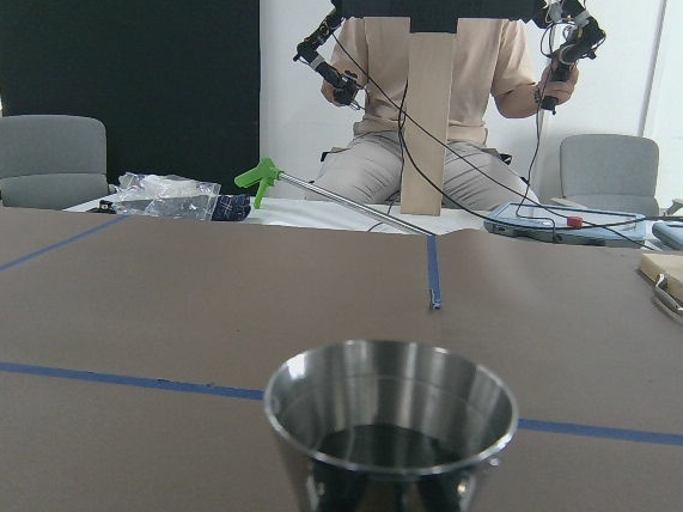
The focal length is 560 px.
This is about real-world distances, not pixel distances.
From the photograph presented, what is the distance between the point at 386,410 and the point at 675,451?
23.0 centimetres

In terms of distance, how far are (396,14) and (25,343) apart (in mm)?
1042

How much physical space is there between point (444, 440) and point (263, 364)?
0.246 metres

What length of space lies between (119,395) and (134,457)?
6.3 cm

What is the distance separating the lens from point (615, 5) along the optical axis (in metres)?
2.274

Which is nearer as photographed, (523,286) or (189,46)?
(523,286)

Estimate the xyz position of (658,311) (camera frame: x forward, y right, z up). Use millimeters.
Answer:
(472, 268, -47)

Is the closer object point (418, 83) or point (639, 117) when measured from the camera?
point (418, 83)

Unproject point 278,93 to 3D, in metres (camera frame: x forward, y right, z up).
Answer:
(2.489, -0.284, 0.726)

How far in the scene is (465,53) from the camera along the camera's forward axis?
160.8 cm

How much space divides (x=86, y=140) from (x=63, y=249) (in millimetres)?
2012

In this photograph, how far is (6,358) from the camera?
13.97 inches

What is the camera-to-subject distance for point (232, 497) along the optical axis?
242mm

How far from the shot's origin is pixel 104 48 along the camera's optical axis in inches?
95.95

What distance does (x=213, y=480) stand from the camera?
253mm

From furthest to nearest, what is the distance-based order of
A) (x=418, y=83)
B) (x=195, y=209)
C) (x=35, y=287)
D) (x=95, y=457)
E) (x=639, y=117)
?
(x=639, y=117) > (x=418, y=83) > (x=195, y=209) > (x=35, y=287) > (x=95, y=457)

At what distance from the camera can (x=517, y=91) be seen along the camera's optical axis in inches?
62.74

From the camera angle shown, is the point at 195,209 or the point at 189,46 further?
the point at 189,46

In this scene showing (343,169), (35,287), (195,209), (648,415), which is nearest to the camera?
(648,415)

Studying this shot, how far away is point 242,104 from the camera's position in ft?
8.075

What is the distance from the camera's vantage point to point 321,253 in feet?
1.976

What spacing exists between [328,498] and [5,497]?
0.655 ft

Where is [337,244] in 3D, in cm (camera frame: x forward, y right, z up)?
(63.5, -0.4, 1.3)
